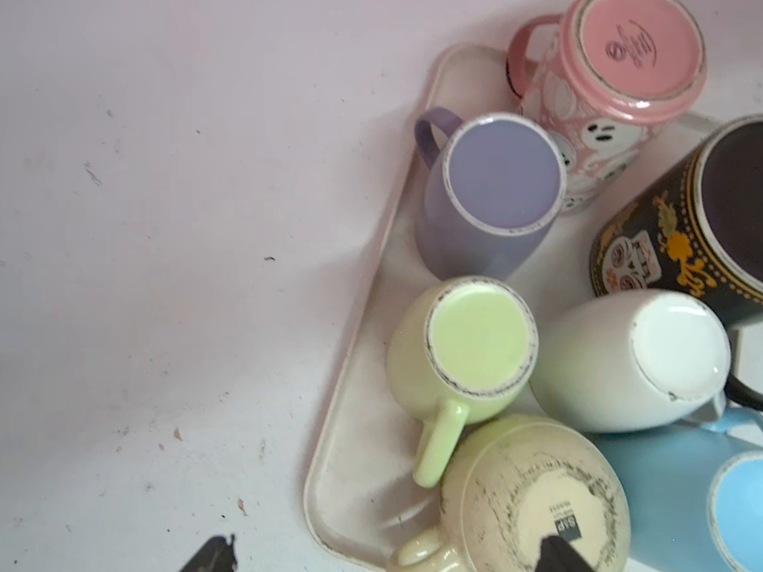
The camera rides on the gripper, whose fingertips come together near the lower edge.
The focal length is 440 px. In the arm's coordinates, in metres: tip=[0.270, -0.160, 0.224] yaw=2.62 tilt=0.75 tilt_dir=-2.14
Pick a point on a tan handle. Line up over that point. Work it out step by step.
Tan handle: at (422, 569)
Spot straight below the gripper: (365, 491)
Error right in the image ≈ 0.029 m
Error up in the image ≈ -0.033 m
Image right, in the arm's axes = (cos(yaw), sin(yaw)) = (cos(2.62), sin(2.62)) = (-0.867, 0.498)
Image up, in the arm's axes = (-sin(yaw), cos(yaw)) = (-0.498, -0.867)
Move = error right × image right + error up × image up = 0.029 × (-0.867, 0.498) + (-0.033) × (-0.498, -0.867) = (-0.009, 0.043) m
Target = tip + move = (0.270, -0.160) + (-0.009, 0.043) = (0.261, -0.117) m
Distance to move = √((-0.009)² + 0.043²) = 0.044 m
Already lined up (within 0.02 m)? 0.044 ≥ 0.02, so no
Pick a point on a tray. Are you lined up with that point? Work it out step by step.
Tray: at (365, 506)
Spot straight below the gripper: (365, 491)
Error right in the image ≈ 0.000 m
Error up in the image ≈ -0.009 m
Image right, in the arm's axes = (cos(yaw), sin(yaw)) = (cos(2.62), sin(2.62)) = (-0.867, 0.498)
Image up, in the arm's axes = (-sin(yaw), cos(yaw)) = (-0.498, -0.867)
Move = error right × image right + error up × image up = 0.000 × (-0.867, 0.498) + (-0.009) × (-0.498, -0.867) = (0.004, 0.008) m
Target = tip + move = (0.270, -0.160) + (0.004, 0.008) = (0.274, -0.152) m
Distance to move = √(0.004² + 0.008²) = 0.009 m
Lined up (within 0.02 m)? 0.009 < 0.02, so yes
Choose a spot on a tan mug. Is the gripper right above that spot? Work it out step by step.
Tan mug: at (532, 484)
Spot straight below the gripper: (365, 491)
Error right in the image ≈ 0.081 m
Error up in the image ≈ 0.008 m
Image right, in the arm's axes = (cos(yaw), sin(yaw)) = (cos(2.62), sin(2.62)) = (-0.867, 0.498)
Image up, in the arm's axes = (-sin(yaw), cos(yaw)) = (-0.498, -0.867)
Move = error right × image right + error up × image up = 0.081 × (-0.867, 0.498) + 0.008 × (-0.498, -0.867) = (-0.074, 0.033) m
Target = tip + move = (0.270, -0.160) + (-0.074, 0.033) = (0.196, -0.127) m
Distance to move = √((-0.074)² + 0.033²) = 0.081 m
Lined up (within 0.02 m)? 0.081 ≥ 0.02, so no
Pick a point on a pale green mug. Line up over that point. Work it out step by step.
Pale green mug: at (462, 352)
Spot straight below the gripper: (365, 491)
Error right in the image ≈ 0.045 m
Error up in the image ≈ 0.066 m
Image right, in the arm's axes = (cos(yaw), sin(yaw)) = (cos(2.62), sin(2.62)) = (-0.867, 0.498)
Image up, in the arm's axes = (-sin(yaw), cos(yaw)) = (-0.498, -0.867)
Move = error right × image right + error up × image up = 0.045 × (-0.867, 0.498) + 0.066 × (-0.498, -0.867) = (-0.072, -0.035) m
Target = tip + move = (0.270, -0.160) + (-0.072, -0.035) = (0.198, -0.195) m
Distance to move = √((-0.072)² + (-0.035)²) = 0.080 m
Already lined up (within 0.02 m)? 0.080 ≥ 0.02, so no
